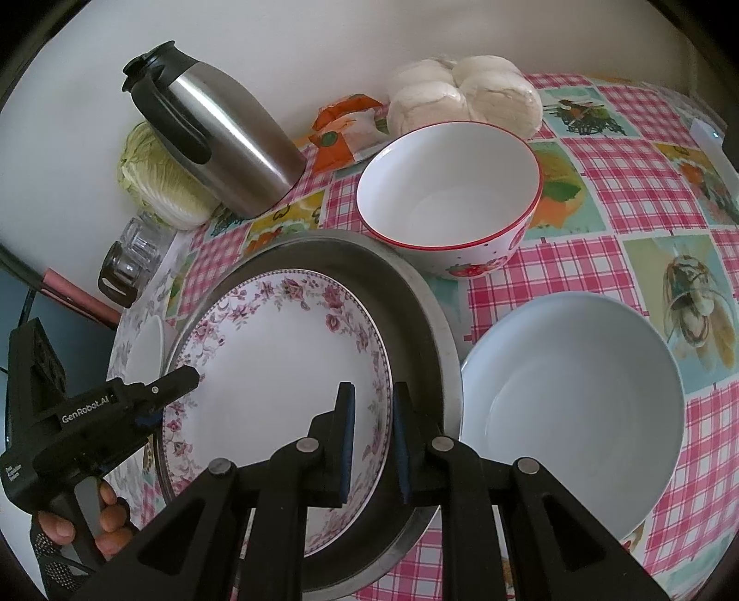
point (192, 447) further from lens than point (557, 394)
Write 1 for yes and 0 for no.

1

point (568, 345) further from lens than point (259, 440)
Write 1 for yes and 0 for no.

0

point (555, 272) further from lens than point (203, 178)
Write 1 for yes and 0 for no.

0

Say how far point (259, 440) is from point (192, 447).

0.062 metres.

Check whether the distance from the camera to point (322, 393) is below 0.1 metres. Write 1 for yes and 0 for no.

0

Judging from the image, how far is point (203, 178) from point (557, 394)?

0.393 metres.

